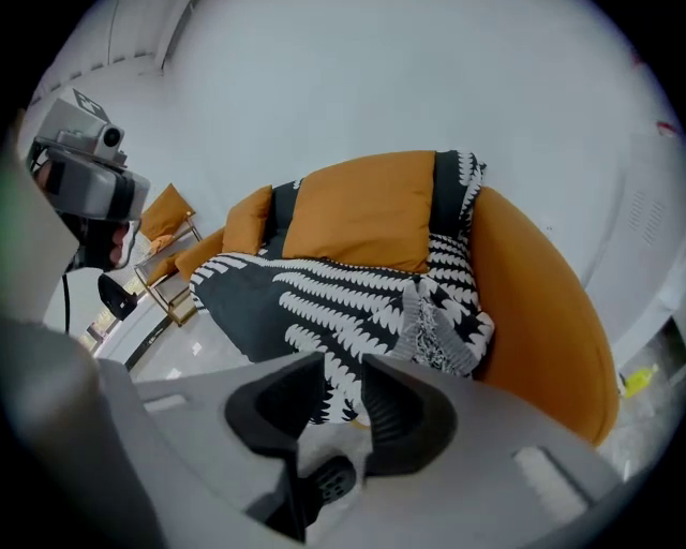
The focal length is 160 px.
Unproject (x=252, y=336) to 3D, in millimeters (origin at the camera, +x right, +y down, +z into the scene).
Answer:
(-236, 163, 367)

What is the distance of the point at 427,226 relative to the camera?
0.378 metres

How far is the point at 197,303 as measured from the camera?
0.840 m

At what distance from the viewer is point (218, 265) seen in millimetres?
815

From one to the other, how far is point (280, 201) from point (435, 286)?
2.863 feet

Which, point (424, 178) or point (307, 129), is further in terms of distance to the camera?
point (307, 129)

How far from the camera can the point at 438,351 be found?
19.1 centimetres

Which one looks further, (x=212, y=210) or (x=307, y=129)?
(x=212, y=210)

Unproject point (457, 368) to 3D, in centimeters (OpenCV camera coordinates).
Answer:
(15.7, 13.3, 17.8)

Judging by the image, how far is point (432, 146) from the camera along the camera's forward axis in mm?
430

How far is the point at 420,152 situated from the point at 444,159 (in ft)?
0.271

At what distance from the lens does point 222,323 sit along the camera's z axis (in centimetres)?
46.9

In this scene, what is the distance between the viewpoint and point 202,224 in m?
1.353

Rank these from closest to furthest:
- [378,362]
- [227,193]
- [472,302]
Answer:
[378,362] → [472,302] → [227,193]

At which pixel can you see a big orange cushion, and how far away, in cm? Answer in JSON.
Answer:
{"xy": [363, 209], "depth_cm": 42.8}

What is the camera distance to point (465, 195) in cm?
39.1

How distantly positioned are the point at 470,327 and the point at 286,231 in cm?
90.0

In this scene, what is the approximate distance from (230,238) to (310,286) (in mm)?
819
